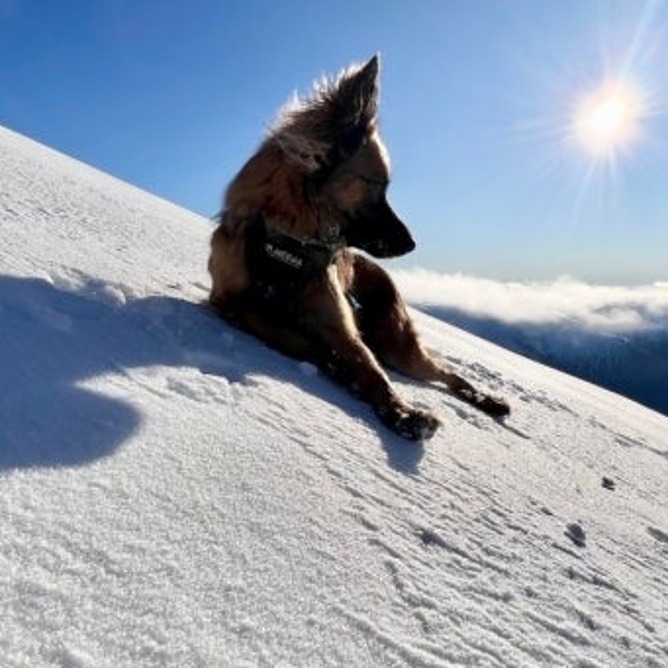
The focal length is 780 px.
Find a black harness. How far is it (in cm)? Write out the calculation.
Location: (286, 263)
Edge pixels: (251, 279), (341, 238)
Size in the image = √((341 - 251)² + (279 - 238)²) = 99 px
Actual size ≈ 17.4 cm
Depth = focal length × actual size / size in the image = 780 × 17.4 / 99 = 137.1 cm
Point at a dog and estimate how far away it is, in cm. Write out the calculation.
Location: (322, 249)
Edge pixels: (286, 108), (392, 429)
Size in the image = √((392 - 286)² + (429 - 108)²) = 338 px
Actual size ≈ 63.0 cm
Depth = focal length × actual size / size in the image = 780 × 63.0 / 338 = 145.4 cm
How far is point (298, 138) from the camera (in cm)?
148.6
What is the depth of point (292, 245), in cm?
137.6
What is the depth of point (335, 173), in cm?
149.0
